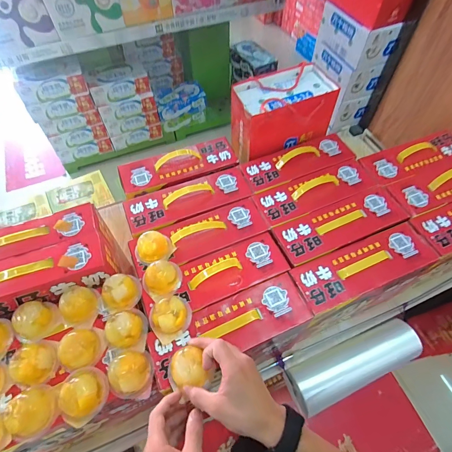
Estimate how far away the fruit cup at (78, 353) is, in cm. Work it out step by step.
Edges: (57, 349), (105, 349)
Actual size ≈ 7.5 cm
Size in pixels = 105 − 57 = 48 px
Focal length ≈ 300 px
Depth = focal length × actual size / size in pixels = 300 × 7.5 / 48 = 46.9 cm
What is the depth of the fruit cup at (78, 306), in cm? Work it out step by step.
Edges: (58, 306), (99, 306)
Actual size ≈ 7.0 cm
Size in pixels = 99 − 58 = 41 px
Depth = focal length × actual size / size in pixels = 300 × 7.0 / 41 = 51.2 cm
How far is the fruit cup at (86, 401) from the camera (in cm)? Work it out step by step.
Edges: (83, 368), (83, 426)
Actual size ≈ 8.3 cm
Size in pixels = 426 − 368 = 58 px
Depth = focal length × actual size / size in pixels = 300 × 8.3 / 58 = 42.9 cm
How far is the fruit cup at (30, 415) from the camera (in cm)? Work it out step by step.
Edges: (30, 388), (30, 438)
Actual size ≈ 7.0 cm
Size in pixels = 438 − 388 = 50 px
Depth = focal length × actual size / size in pixels = 300 × 7.0 / 50 = 42.0 cm
